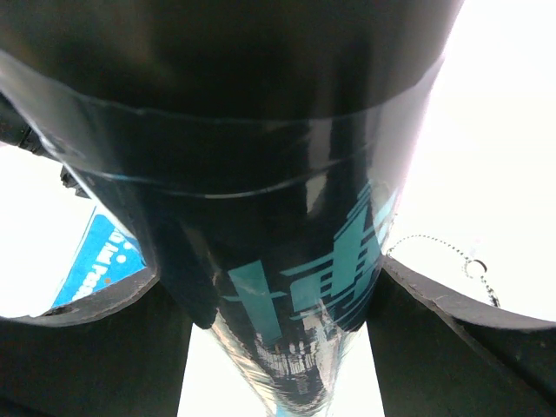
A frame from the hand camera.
From the viewpoint of this photo, the spot at 493,41 is 52.8 centimeters away.
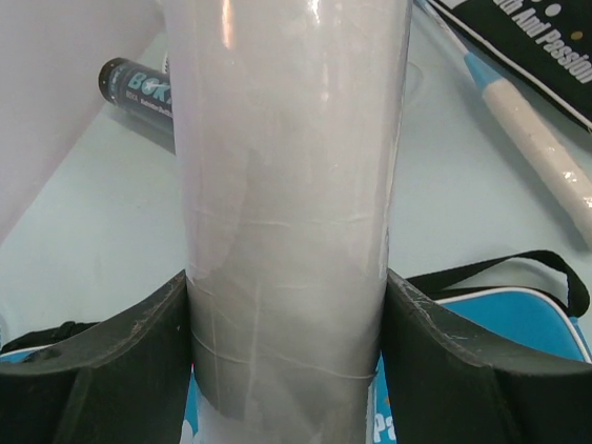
From the viewpoint of this photo, the spot at 226,88 is 8.9 centimeters away.
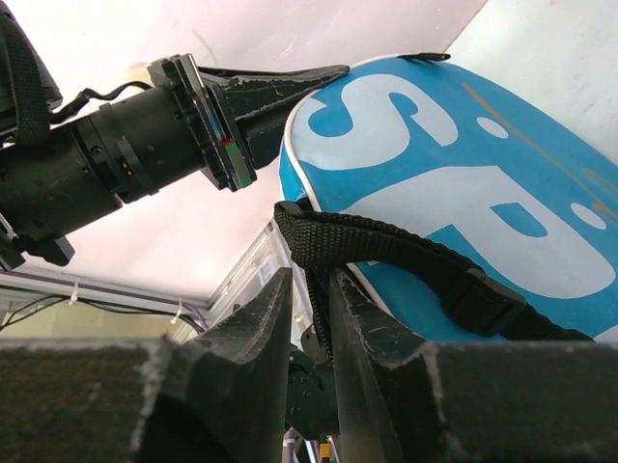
From the viewpoint of this photo, the spot at 546,77 is 32.6 centimeters away.
